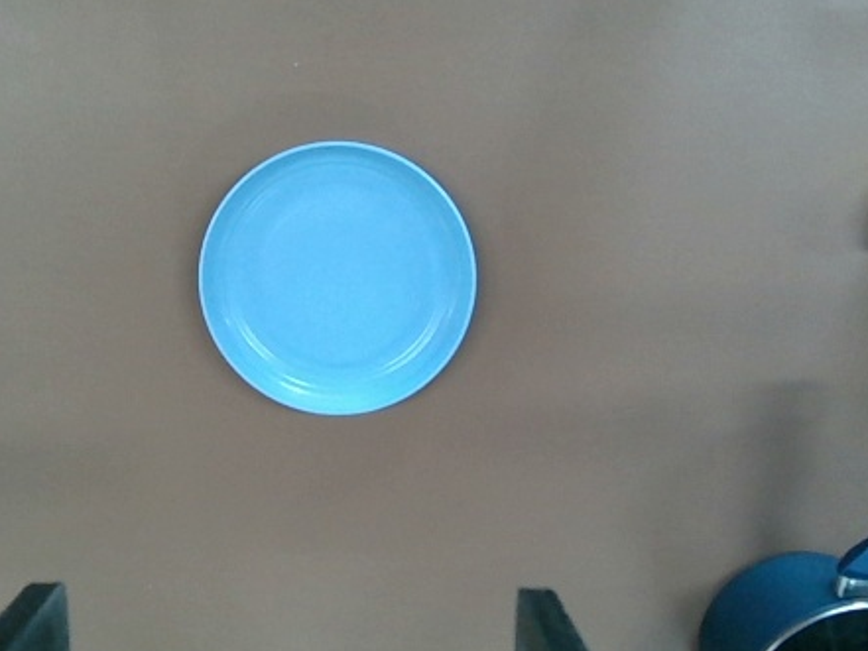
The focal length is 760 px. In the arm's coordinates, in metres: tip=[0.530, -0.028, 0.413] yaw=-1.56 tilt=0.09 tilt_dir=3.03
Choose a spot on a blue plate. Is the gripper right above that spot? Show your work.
Blue plate: at (337, 258)
Going straight down, the gripper lands at: (335, 294)
Gap right in the picture ≈ 0.001 m
Gap up in the picture ≈ 0.027 m
Picture right, in the arm's axes = (cos(yaw), sin(yaw)) = (cos(-1.56), sin(-1.56)) = (0.011, -1.000)
Picture up, in the arm's axes = (-sin(yaw), cos(yaw)) = (1.000, 0.011)
Move = gap right × picture right + gap up × picture up = 0.001 × (0.011, -1.000) + 0.027 × (1.000, 0.011) = (0.027, -0.001) m
Goal = tip + move = (0.530, -0.028) + (0.027, -0.001) = (0.557, -0.029) m
Length of the move = √(0.027² + (-0.001)²) = 0.027 m
Lined up (within 0.02 m)? 0.027 ≥ 0.02, so no
